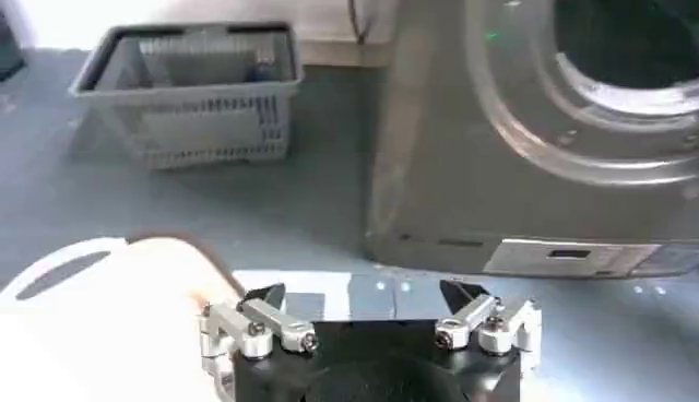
Input: In the real world, how wide is the basket in cm? Answer in a sentence.
Output: That'd be about 38.7 centimeters.
Input: Tell me the distance from the viewpoint to the basket. I need it in cm. Answer in a sentence.
Output: The camera is 68.1 centimeters from the basket.
